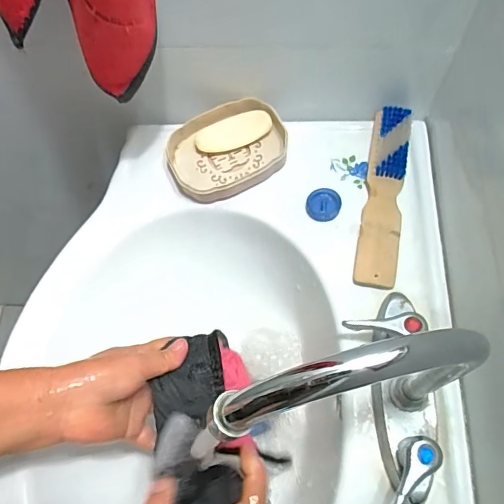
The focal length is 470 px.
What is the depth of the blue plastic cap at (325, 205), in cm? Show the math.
Opposite edges: (305, 205), (341, 205)
Actual size across the view ~ 3.9 cm
Apparent size = 341 - 305 = 36 px
Distance from the camera = focal length * actual size / apparent size = 470 * 3.9 / 36 = 50.9 cm
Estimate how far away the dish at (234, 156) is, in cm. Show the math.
Opposite edges: (172, 177), (283, 123)
Actual size across the view ~ 13.8 cm
Apparent size = sqrt((283 - 172)**2 + (177 - 123)**2) = 123 px
Distance from the camera = focal length * actual size / apparent size = 470 * 13.8 / 123 = 52.7 cm
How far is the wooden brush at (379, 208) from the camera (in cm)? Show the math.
Opposite edges: (392, 107), (373, 287)
Actual size across the view ~ 19.1 cm
Apparent size = sqrt((392 - 373)**2 + (287 - 107)**2) = 181 px
Distance from the camera = focal length * actual size / apparent size = 470 * 19.1 / 181 = 49.6 cm
